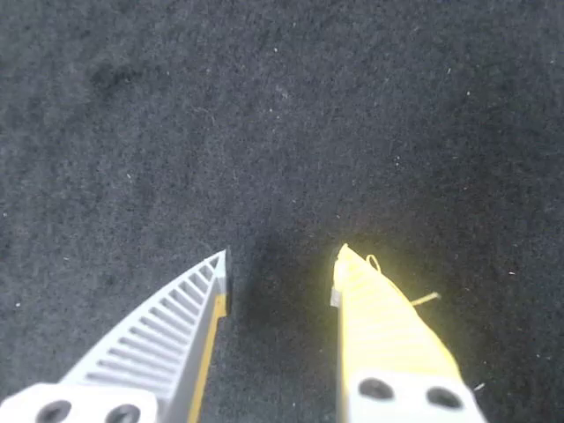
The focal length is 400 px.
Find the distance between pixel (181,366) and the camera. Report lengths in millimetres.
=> 84 millimetres.
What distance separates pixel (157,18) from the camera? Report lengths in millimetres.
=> 135 millimetres.
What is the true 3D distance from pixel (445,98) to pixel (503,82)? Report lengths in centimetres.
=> 2.2 centimetres.
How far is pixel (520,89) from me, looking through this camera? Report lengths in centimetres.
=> 14.1 centimetres.
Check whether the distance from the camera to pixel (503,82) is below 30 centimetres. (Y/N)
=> Y.
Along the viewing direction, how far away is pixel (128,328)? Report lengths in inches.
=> 3.7 inches.
